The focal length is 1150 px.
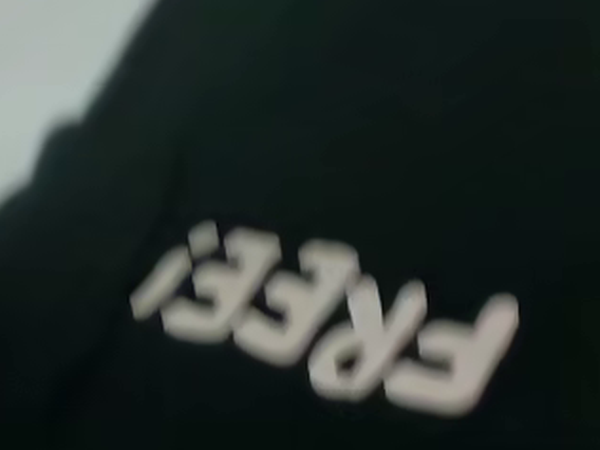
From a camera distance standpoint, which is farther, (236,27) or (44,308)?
(236,27)

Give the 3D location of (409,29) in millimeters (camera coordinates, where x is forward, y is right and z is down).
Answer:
(527, 48, -87)

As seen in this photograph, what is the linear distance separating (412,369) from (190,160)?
183 mm

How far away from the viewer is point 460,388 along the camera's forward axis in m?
0.375

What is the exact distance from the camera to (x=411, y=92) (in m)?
0.495

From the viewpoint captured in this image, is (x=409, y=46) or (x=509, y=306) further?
(x=409, y=46)

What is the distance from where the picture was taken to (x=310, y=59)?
1.788 feet

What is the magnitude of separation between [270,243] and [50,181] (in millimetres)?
155

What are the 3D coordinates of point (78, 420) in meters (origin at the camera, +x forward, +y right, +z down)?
(0.442, -0.086, 0.077)

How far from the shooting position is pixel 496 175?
438 millimetres

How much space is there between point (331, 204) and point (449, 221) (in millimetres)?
55

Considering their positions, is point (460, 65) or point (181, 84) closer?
point (460, 65)

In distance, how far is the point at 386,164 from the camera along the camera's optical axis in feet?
1.542

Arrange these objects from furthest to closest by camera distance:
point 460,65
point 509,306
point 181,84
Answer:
point 181,84, point 460,65, point 509,306

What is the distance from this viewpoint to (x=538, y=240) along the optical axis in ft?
1.335

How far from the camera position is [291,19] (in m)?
0.576

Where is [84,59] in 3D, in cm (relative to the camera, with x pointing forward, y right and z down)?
(64.7, -12.1, -9.3)

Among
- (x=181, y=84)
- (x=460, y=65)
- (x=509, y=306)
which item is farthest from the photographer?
(x=181, y=84)

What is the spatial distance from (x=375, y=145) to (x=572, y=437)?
17.3 centimetres

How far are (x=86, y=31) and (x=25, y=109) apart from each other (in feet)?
0.210

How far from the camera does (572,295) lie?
384 millimetres

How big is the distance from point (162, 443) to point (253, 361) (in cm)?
4.5

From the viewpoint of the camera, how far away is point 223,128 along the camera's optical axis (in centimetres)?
53.7
